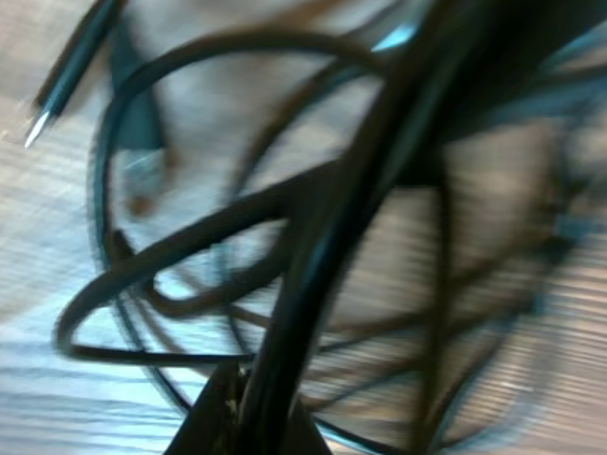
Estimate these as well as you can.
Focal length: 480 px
Point (313, 115) appears at a camera distance of 13.9 centimeters.
Point (170, 12) appears at a camera distance of 12.3 centimeters.
Point (603, 167) appears at a camera distance of 15.6 centimeters.
Point (506, 175) appears at a camera distance of 15.3 centimeters.
